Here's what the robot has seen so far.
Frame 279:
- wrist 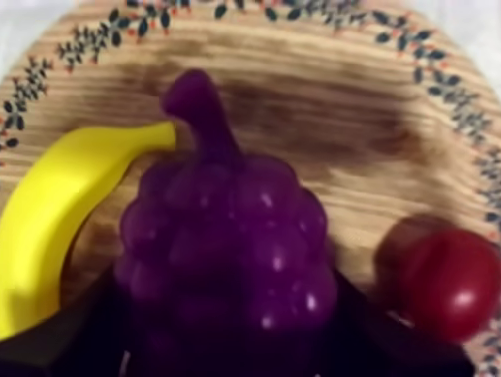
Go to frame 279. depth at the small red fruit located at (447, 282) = 12.0 cm.
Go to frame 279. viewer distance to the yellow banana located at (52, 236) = 14.1 cm.
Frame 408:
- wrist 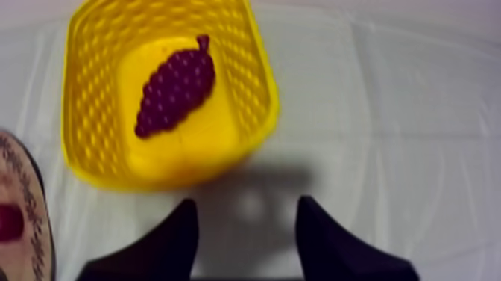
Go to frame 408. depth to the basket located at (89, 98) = 24.6 cm.
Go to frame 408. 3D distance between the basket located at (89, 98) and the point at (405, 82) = 39.4 cm.
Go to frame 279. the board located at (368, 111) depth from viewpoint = 16.0 cm.
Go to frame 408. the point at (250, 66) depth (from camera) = 27.2 cm.
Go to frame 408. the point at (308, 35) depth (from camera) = 36.8 cm.
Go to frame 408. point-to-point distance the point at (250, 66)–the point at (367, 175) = 18.1 cm.
